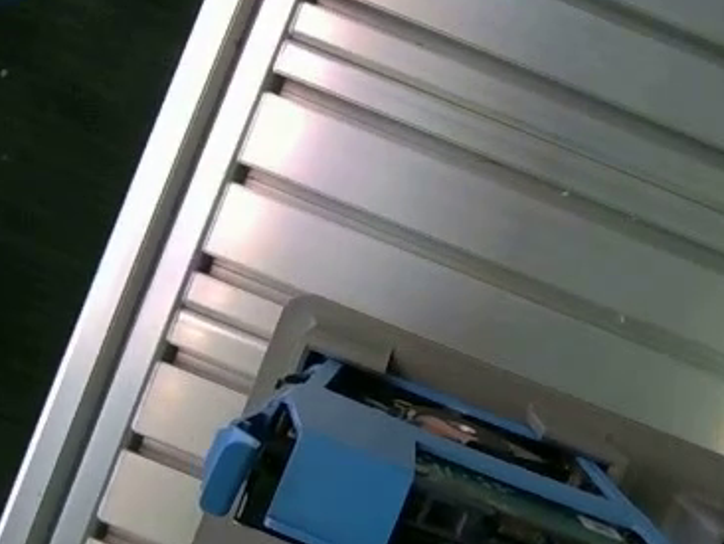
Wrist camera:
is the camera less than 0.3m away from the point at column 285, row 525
Yep

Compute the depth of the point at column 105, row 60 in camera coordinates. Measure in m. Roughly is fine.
Approx. 1.18m

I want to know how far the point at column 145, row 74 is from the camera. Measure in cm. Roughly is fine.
Approx. 117cm

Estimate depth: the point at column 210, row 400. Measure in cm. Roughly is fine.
Approx. 33cm

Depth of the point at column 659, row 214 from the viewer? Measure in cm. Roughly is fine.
Approx. 31cm

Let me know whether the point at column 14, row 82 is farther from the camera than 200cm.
Nope

